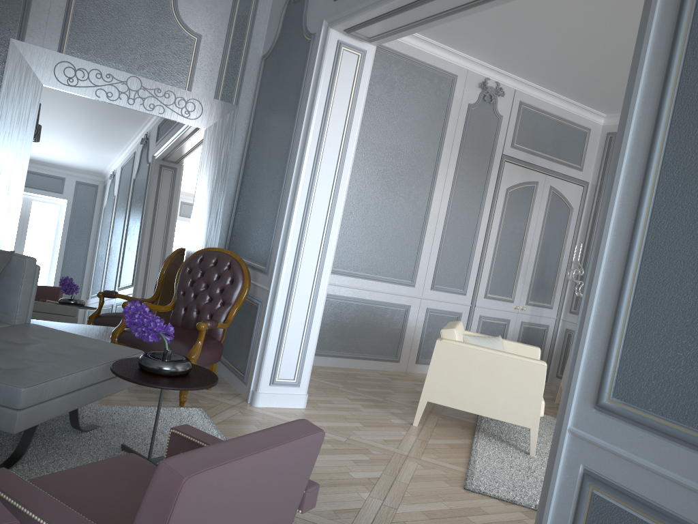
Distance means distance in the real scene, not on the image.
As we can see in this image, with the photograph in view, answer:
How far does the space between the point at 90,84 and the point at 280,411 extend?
2283mm

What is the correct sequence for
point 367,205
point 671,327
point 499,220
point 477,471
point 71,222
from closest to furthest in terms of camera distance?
point 671,327, point 477,471, point 71,222, point 367,205, point 499,220

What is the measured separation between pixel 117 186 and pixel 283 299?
51.8 inches

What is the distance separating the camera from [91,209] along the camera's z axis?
3.71 meters

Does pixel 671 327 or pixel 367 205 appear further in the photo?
pixel 367 205

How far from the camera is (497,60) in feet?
16.6

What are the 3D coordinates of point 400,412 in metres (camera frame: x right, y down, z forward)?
(0.34, 1.05, 3.94)

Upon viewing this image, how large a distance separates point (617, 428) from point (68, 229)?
3.23 meters

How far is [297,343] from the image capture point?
3546mm

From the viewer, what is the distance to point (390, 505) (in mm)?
2504

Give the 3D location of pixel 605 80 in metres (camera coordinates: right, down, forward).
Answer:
(2.13, -1.42, 5.01)

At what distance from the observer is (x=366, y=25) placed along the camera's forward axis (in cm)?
321

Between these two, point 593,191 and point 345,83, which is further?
point 593,191

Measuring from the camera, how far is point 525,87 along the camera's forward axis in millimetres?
5517

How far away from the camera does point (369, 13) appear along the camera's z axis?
3075 mm

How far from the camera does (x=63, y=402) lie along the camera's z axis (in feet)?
7.15

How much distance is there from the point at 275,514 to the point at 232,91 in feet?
11.2

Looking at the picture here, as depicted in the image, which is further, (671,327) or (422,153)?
(422,153)

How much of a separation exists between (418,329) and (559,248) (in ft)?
5.98

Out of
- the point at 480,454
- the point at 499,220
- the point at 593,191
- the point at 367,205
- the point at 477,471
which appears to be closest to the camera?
the point at 477,471

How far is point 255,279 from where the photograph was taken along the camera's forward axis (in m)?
3.72

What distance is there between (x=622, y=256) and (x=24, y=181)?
3.27 metres

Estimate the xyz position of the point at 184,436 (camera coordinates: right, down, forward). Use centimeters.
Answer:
(-43, 48, 158)
